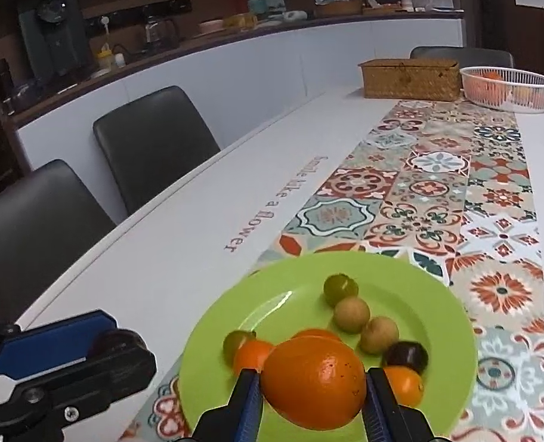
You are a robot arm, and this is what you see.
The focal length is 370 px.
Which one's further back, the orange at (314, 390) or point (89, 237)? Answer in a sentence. Of the orange at (314, 390) and point (89, 237), the one sitting further away is point (89, 237).
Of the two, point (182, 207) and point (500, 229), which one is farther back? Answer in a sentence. In this photo, of point (182, 207) and point (500, 229), the more distant one is point (182, 207).
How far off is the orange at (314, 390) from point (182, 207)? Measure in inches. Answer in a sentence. As the crow flies, point (182, 207) to the orange at (314, 390) is 20.0 inches.
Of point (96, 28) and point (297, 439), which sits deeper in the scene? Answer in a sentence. Ranking point (96, 28) and point (297, 439) by depth, the farther comes out as point (96, 28).
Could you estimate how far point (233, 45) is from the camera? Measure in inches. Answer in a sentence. The camera sees point (233, 45) at a depth of 58.6 inches.
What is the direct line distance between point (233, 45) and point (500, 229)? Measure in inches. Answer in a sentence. The segment joining point (233, 45) and point (500, 229) has a length of 57.0 inches.
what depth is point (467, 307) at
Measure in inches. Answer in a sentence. The camera is separated from point (467, 307) by 10.7 inches.
